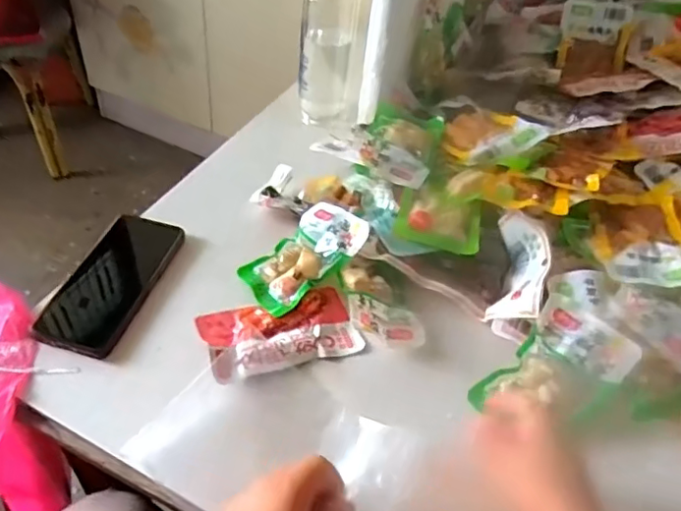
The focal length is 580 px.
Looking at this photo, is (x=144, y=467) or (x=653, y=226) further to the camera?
(x=653, y=226)

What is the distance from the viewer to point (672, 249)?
53.8 cm

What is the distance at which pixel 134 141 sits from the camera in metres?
1.627

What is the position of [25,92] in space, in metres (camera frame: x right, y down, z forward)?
(-0.677, -0.349, 1.210)

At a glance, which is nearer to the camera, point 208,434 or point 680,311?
point 208,434

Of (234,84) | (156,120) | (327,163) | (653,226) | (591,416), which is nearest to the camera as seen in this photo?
(591,416)

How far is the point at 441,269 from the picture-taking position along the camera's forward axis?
55.7cm

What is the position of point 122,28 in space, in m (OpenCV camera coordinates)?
(-0.512, -0.533, 1.335)

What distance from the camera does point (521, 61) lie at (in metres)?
0.707

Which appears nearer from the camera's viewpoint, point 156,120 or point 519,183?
point 519,183

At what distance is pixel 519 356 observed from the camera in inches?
19.65

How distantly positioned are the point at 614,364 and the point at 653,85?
0.379 m

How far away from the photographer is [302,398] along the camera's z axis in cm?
47.3

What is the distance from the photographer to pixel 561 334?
505 millimetres

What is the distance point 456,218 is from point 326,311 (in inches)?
6.23

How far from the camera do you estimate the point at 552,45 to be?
78.8cm

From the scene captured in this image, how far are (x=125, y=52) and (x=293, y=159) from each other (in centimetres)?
81.3

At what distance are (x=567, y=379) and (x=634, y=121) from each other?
35.9 centimetres

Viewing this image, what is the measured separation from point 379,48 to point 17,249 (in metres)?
0.932

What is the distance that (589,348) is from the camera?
0.496 m

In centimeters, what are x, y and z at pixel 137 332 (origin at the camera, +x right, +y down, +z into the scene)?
(-18.1, 6.9, 50.7)

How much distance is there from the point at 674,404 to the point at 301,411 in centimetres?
30.2

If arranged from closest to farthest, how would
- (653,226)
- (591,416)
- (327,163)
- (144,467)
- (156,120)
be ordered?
(144,467)
(591,416)
(653,226)
(327,163)
(156,120)
